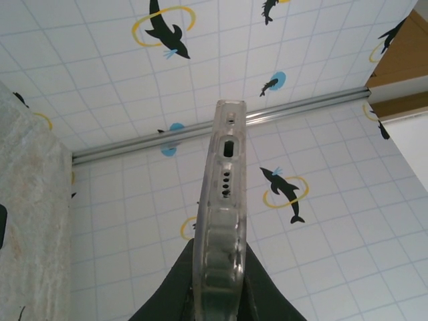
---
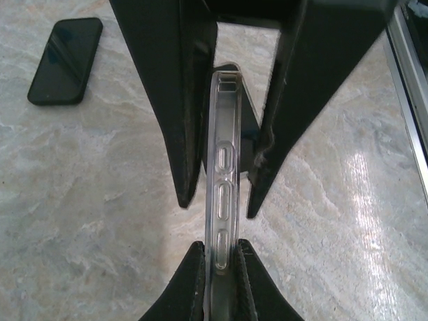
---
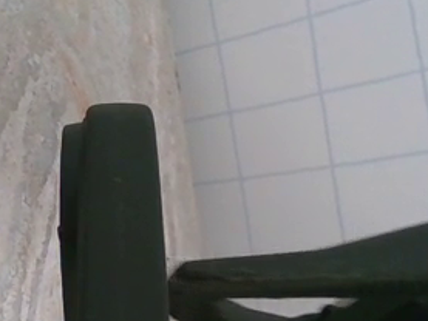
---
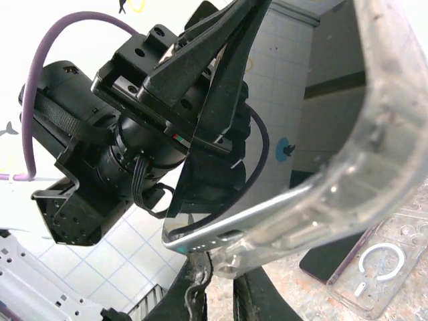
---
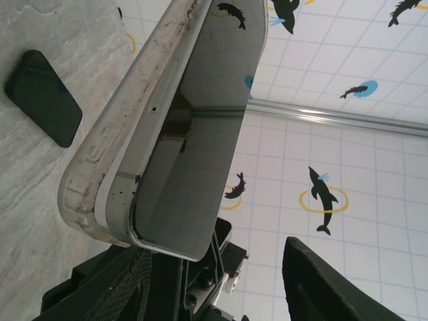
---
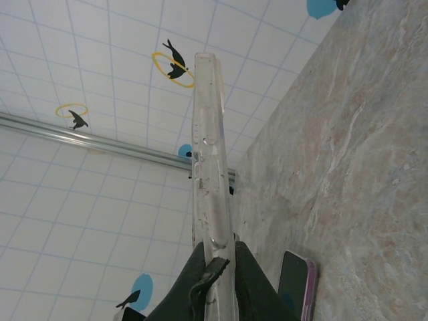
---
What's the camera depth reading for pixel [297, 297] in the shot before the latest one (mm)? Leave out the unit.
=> 81
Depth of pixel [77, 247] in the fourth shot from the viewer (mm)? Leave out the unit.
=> 676
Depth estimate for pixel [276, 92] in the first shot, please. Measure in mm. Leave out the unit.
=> 778
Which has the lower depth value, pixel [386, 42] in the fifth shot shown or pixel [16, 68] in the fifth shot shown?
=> pixel [16, 68] in the fifth shot shown
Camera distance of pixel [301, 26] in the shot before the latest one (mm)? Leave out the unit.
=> 544
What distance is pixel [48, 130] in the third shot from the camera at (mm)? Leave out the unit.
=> 348
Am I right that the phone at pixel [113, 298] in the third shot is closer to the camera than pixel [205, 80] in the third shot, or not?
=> yes
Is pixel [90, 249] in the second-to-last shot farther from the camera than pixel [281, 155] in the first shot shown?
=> no
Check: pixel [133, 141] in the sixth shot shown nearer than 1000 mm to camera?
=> yes
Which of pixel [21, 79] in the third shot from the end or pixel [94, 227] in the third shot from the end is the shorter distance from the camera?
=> pixel [94, 227] in the third shot from the end
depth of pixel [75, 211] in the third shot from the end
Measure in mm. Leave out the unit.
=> 221
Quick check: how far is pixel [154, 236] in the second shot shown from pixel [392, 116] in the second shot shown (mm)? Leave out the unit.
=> 288
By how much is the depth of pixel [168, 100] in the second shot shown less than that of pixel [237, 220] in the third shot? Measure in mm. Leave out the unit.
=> 540
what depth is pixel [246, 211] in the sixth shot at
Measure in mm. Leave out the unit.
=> 609
